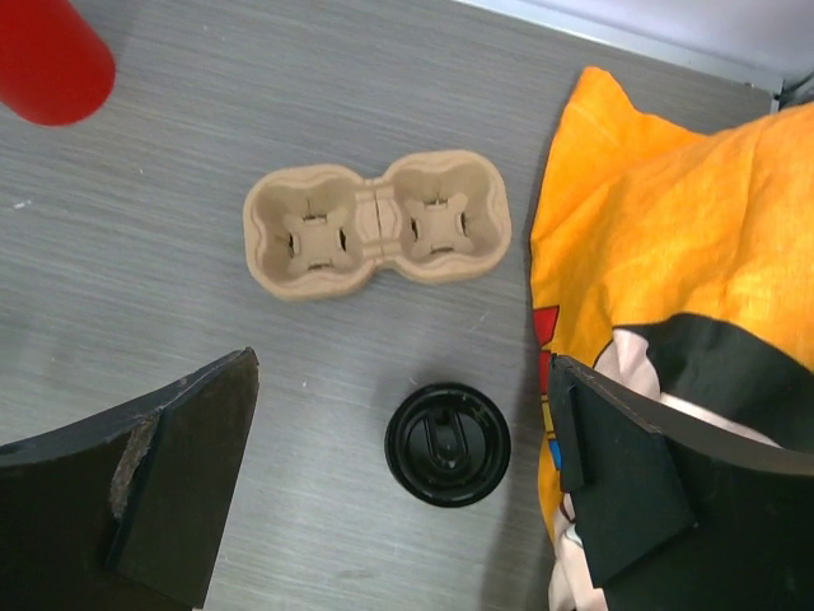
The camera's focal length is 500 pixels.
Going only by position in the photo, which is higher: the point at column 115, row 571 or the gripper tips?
The gripper tips.
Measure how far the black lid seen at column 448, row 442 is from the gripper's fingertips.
0.250 m.
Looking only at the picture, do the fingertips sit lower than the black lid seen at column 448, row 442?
No.
